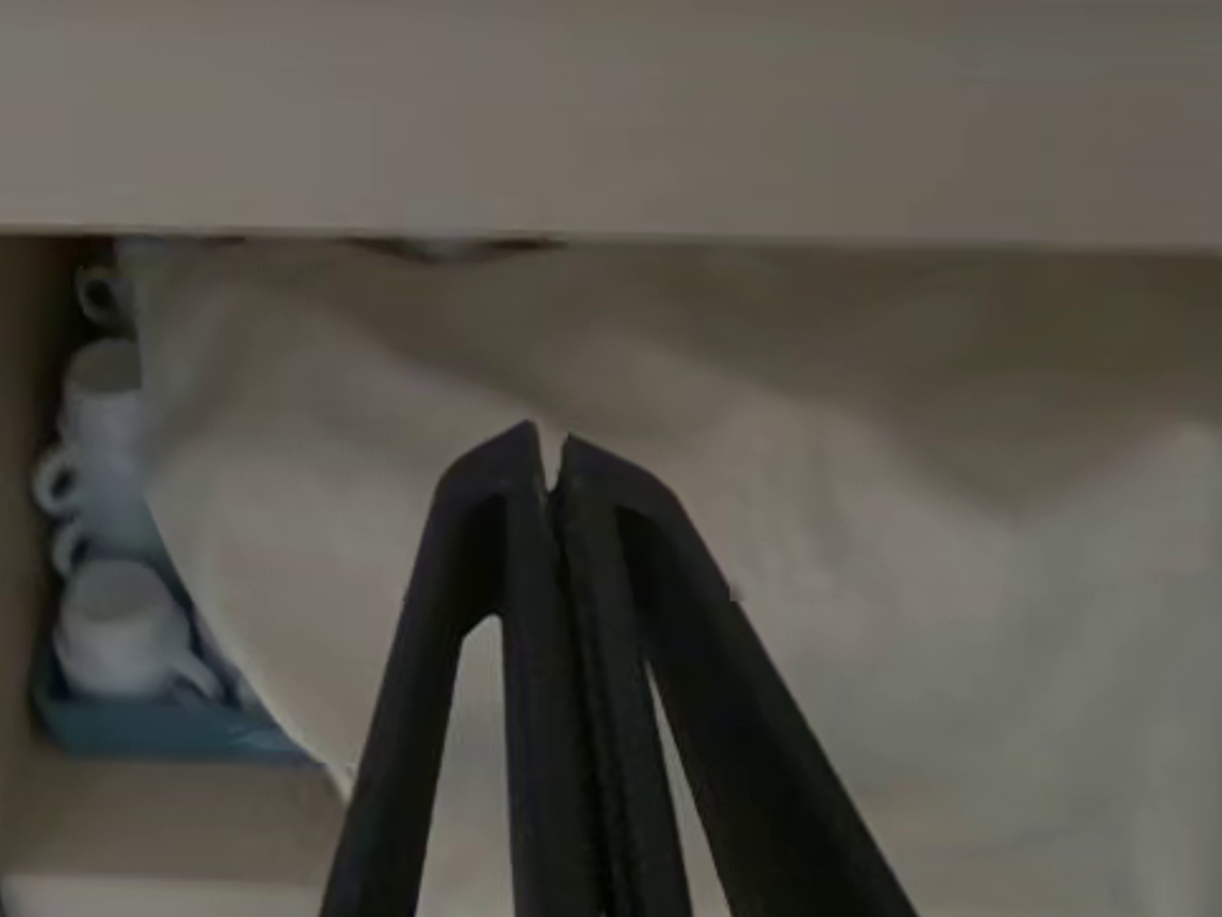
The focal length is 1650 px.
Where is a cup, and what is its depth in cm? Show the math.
Location: (119, 612)
Endpoints: (136, 699), (139, 565)
Size in pixels = sqrt((139 - 136)^2 + (699 - 565)^2) = 134 px
Actual size: about 7.0 cm
Depth = focal length * actual size / size in pixels = 1650 * 7.0 / 134 = 86.2 cm
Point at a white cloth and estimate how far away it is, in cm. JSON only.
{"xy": [1142, 511], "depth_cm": 73.6}
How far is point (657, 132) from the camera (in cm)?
51.9
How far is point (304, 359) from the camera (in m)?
0.812
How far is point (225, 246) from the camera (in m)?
0.840
